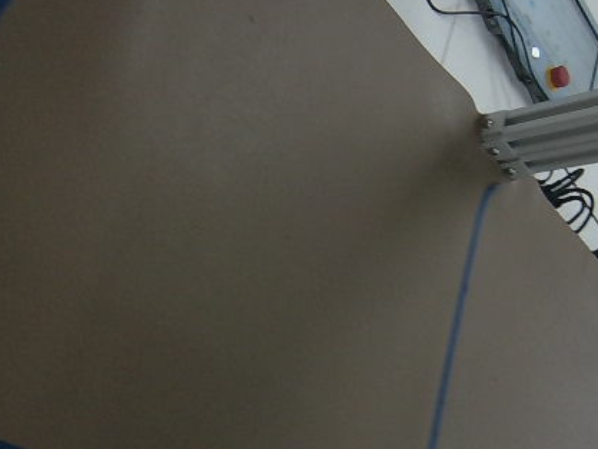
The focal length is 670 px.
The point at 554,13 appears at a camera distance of 93.5 cm.
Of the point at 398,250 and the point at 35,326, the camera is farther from the point at 398,250.
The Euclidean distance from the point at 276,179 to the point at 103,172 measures 11.8 cm.
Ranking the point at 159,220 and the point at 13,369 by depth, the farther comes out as the point at 159,220.
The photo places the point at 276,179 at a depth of 42.8 cm.
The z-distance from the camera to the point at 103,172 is 34.7 cm.
